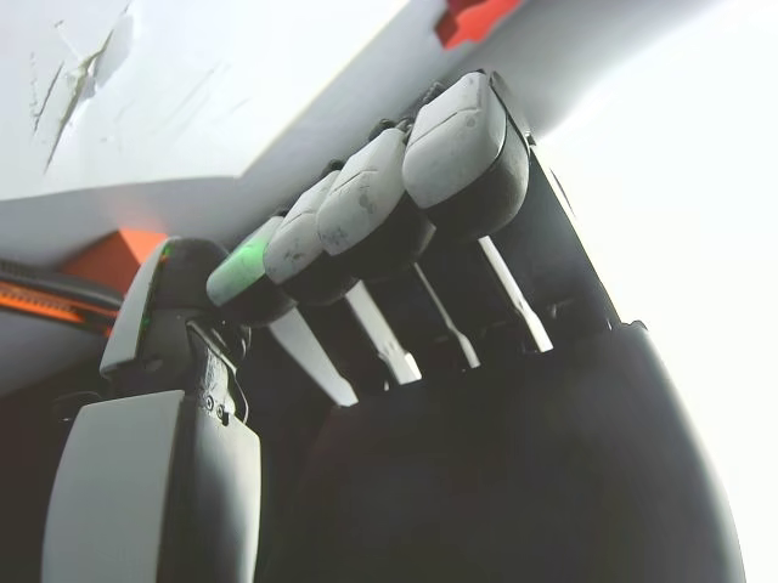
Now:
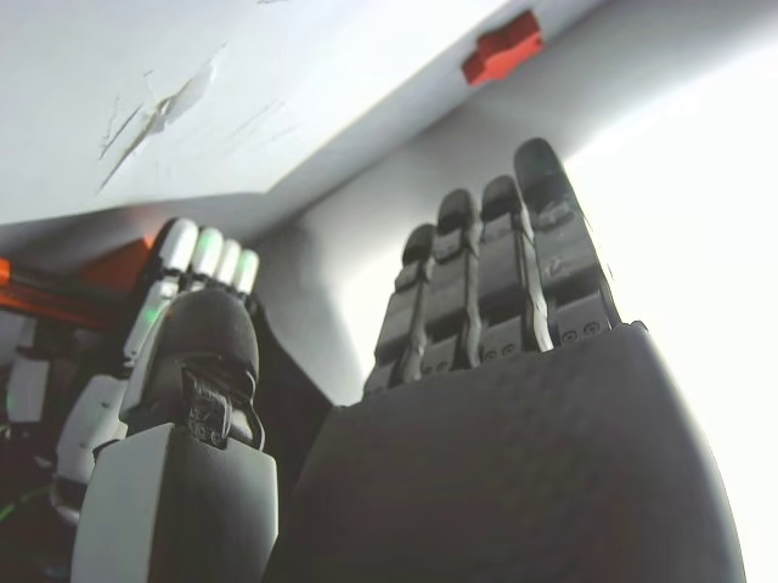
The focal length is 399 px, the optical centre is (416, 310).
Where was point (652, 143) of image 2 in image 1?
[647, 100]
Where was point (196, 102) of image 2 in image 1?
[124, 61]
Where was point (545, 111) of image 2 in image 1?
[531, 75]
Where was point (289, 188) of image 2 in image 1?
[270, 174]
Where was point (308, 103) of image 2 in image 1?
[260, 67]
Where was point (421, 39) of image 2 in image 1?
out of view
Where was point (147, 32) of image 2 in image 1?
out of view
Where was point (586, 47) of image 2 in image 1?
[570, 2]
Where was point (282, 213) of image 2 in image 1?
[270, 203]
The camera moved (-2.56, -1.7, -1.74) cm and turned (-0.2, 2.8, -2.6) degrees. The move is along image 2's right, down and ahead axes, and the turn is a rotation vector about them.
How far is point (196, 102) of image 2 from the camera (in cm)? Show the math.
Match in image 1: (124, 61)
Lens distortion: small
Corrected for the turn = (124, 61) rotated by (0.2, -2.8, 2.6) degrees = (105, 36)
Parallax in x = 105 − 196 = -91 px
Pixels from centre = 105 − 416 = -311 px
Depth = (focal length × move right − pixels from centre × move ahead) / parallax = (399 × (-2.56) − (-311) × (-1.74)) / (-91) = (-1021.44 − 541.14) / (-91) = -1562.58 / (-91) = 17.2 cm
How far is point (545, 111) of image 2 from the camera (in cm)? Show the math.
Match in image 1: (531, 75)
Lens distortion: small
Corrected for the turn = (531, 75) rotated by (0.2, -2.8, 2.6) degrees = (521, 81)
Parallax in y = 81 − 111 = -30 px
Pixels from centre = 81 − 310 = -229 px
Depth = (focal length × move down − pixels from centre × move ahead) / parallax = (399 × (-1.7) − (-229) × (-1.74)) / (-30) = (-678.3 − 398.46) / (-30) = -1076.76 / (-30) = 35.9 cm
